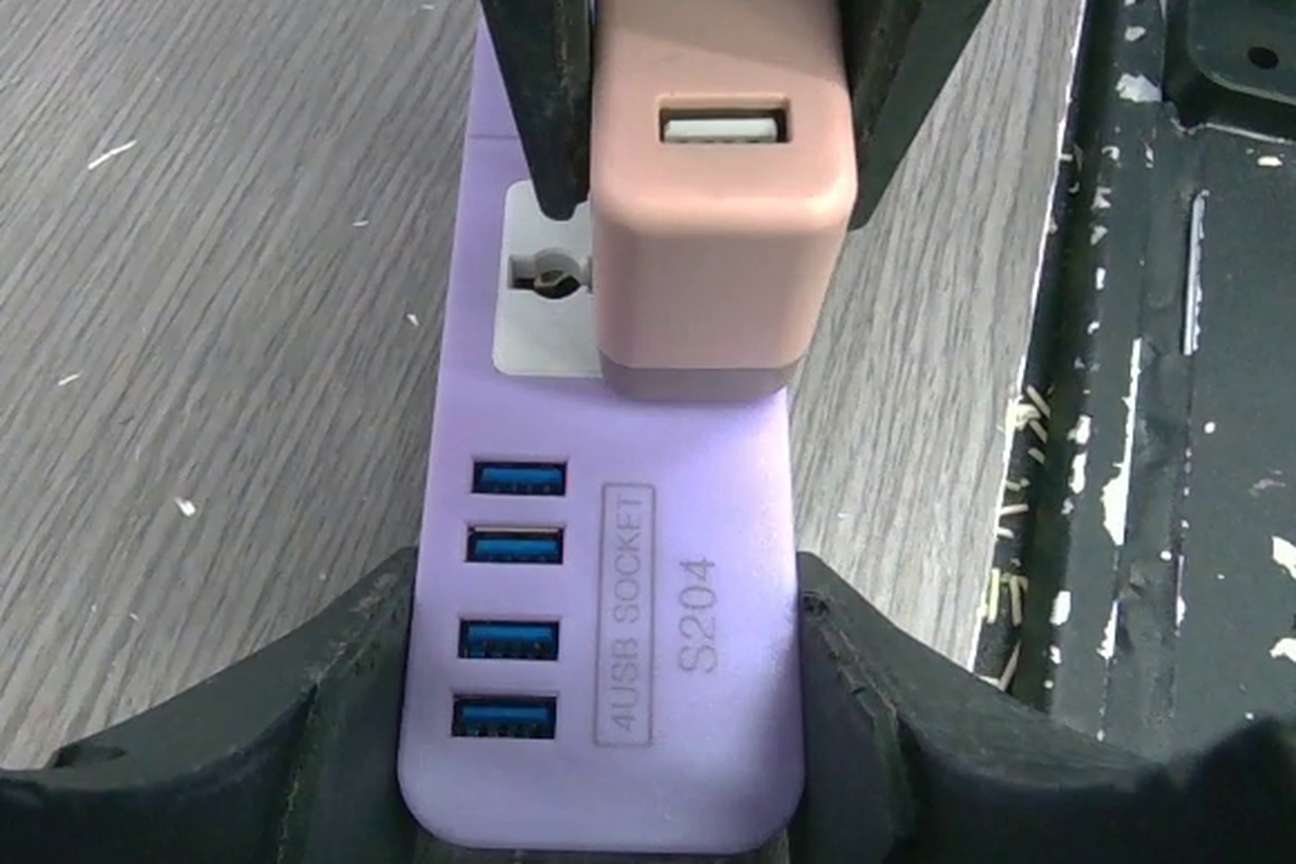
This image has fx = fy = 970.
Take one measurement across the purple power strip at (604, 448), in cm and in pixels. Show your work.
Real span ≈ 4.8 cm
Endpoints: (433, 433), (789, 466)
Span in the image = sqrt((789 - 433)^2 + (466 - 433)^2) = 358 px
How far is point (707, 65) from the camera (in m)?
0.10
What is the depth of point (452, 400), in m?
0.13
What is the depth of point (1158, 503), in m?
0.16
